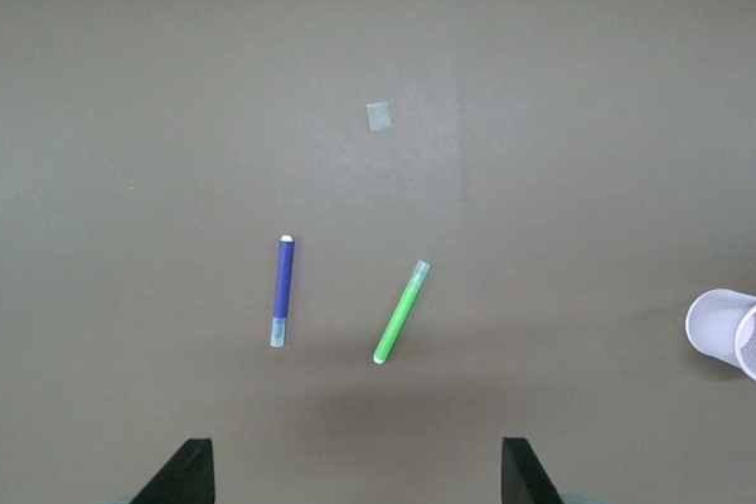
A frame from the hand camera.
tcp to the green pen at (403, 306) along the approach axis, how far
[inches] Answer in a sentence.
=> Depth-wise, along the approach, the green pen at (403, 306) lies in front of the fingers by 16.1 inches.
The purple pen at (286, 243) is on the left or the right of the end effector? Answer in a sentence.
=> The purple pen at (286, 243) is positioned to the gripper's left.
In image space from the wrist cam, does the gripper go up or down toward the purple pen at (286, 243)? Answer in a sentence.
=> In image space, the end effector points at the purple pen at (286, 243) after moving up.
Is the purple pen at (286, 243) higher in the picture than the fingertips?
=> Yes.
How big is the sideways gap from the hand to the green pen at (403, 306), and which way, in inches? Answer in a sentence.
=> The horizontal offset in the image from the tool tip to the green pen at (403, 306) is 1.0 inches to the right.
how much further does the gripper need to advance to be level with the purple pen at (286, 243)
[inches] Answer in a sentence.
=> Along the tool axis, the purple pen at (286, 243) sits beyond the tool tip by 16.0 inches.
